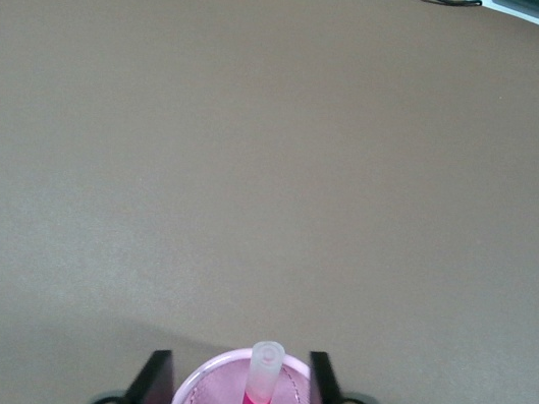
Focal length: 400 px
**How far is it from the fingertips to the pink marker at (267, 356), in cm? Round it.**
2 cm from the fingertips.

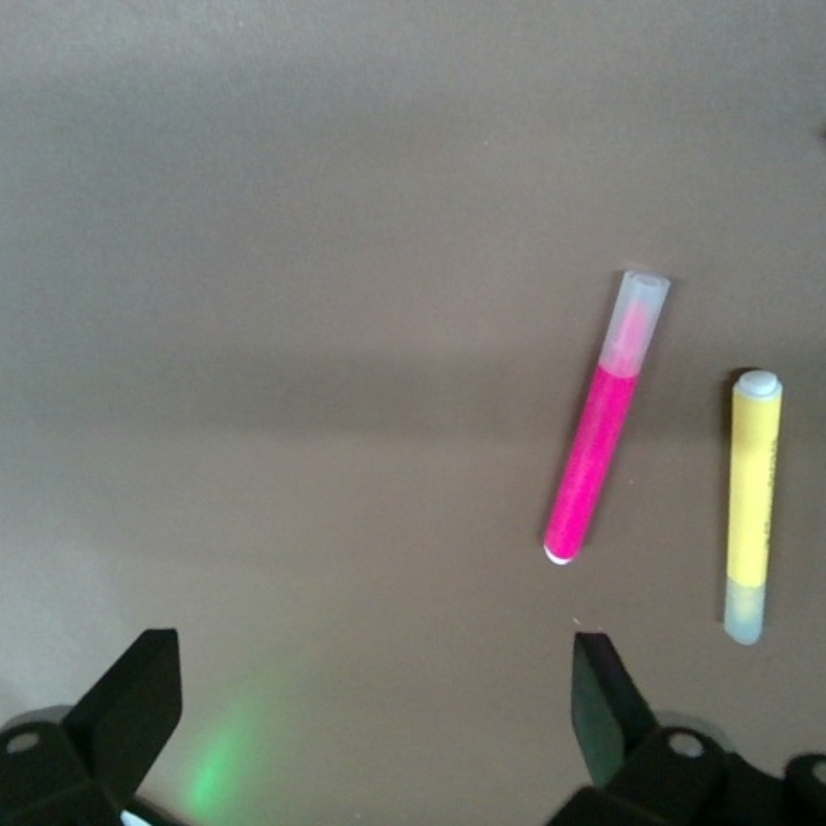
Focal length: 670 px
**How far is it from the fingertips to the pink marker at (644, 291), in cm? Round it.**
15 cm from the fingertips.

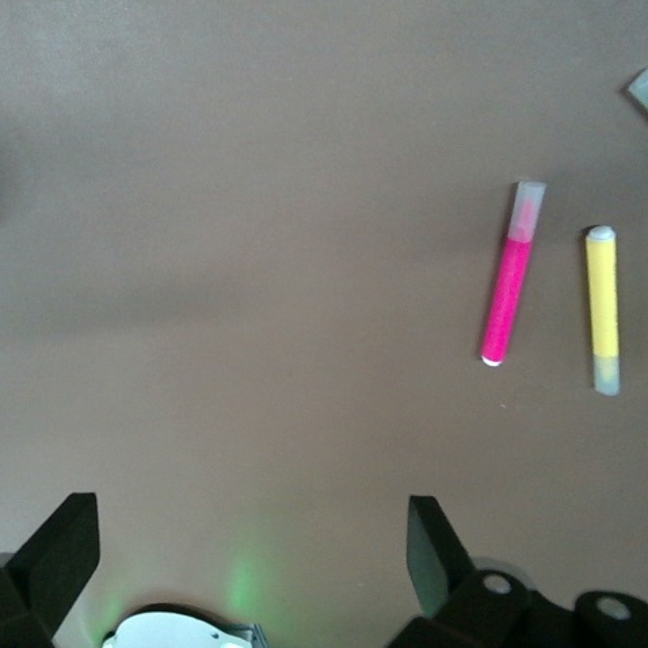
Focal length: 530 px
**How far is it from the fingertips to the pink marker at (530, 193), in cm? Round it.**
27 cm from the fingertips.

